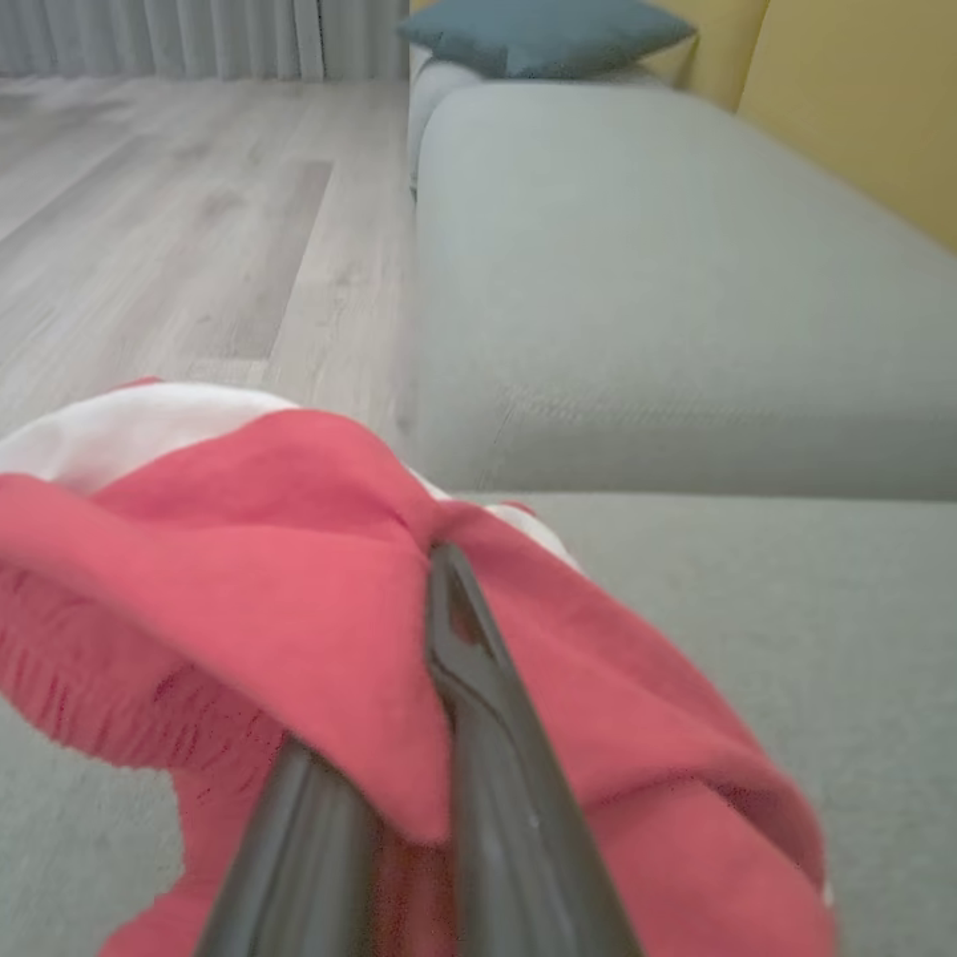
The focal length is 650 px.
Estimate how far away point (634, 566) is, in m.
0.298
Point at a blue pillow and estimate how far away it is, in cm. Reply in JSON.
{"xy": [512, 37], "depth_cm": 125.5}
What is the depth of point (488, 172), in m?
0.812
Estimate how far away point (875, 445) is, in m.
0.463
